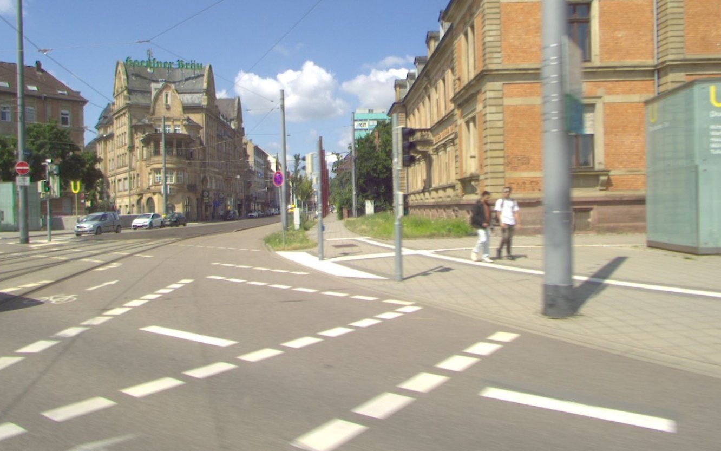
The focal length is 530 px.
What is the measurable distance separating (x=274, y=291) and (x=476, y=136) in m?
17.2

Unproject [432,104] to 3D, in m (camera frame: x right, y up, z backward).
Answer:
(5.13, 8.41, -38.65)

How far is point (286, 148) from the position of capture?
91.0 ft

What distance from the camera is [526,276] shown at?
11175 mm

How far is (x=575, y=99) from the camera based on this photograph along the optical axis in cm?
768

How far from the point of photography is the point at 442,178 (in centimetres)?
3548

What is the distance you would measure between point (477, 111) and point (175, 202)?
60.1m

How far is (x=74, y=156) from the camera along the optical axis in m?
58.1

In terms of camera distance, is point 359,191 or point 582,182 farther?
point 359,191

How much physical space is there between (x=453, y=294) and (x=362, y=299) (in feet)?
5.42

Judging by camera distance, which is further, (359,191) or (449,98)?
(359,191)

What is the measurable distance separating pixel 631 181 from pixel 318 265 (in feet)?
48.6

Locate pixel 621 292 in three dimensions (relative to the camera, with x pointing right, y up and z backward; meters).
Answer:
(4.40, -1.08, -9.37)

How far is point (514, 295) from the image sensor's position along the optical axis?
9.30m

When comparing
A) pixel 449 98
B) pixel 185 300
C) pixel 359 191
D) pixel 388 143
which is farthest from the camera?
pixel 359 191

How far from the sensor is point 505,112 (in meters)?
22.1

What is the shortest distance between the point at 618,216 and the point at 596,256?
31.1ft

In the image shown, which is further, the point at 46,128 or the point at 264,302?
the point at 46,128

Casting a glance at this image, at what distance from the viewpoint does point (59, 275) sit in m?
11.6

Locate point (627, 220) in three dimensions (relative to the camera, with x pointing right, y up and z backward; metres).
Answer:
(10.85, 0.22, -22.45)

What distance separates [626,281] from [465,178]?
15045 mm

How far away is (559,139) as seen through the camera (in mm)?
7667

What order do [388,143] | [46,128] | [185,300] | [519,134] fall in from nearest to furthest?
[185,300], [519,134], [46,128], [388,143]
